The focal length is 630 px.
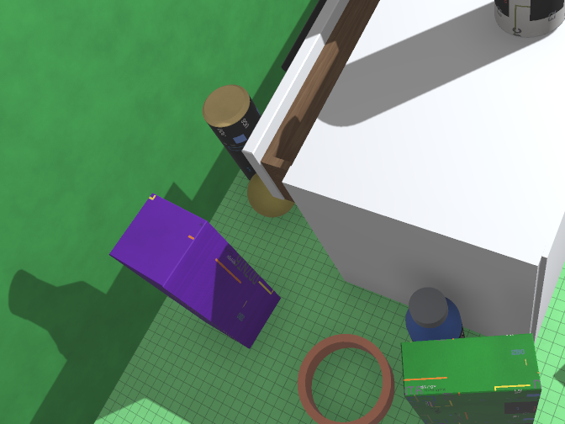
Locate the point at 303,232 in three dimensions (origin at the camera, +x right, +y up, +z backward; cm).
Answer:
(2.3, -2.3, -71.2)

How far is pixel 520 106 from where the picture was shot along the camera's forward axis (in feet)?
1.472

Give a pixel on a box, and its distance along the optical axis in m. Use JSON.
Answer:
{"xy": [472, 379], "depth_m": 0.427}

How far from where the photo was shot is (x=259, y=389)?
64.7 centimetres

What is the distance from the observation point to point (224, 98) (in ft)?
2.154

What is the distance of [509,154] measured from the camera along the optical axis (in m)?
0.435

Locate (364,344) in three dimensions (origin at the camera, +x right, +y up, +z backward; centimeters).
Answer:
(8.0, -12.9, -61.0)

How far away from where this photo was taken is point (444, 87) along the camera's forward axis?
0.475 meters

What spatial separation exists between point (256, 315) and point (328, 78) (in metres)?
0.250

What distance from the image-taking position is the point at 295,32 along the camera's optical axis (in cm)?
134.8

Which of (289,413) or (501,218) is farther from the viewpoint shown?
(289,413)

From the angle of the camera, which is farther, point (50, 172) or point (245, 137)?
point (50, 172)

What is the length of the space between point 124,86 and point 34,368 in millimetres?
466

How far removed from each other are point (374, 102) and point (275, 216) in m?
0.251

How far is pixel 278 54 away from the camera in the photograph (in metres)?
1.319

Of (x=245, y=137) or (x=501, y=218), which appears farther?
(x=245, y=137)

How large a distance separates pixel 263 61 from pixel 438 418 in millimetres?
912

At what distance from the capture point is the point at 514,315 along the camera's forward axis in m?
0.506
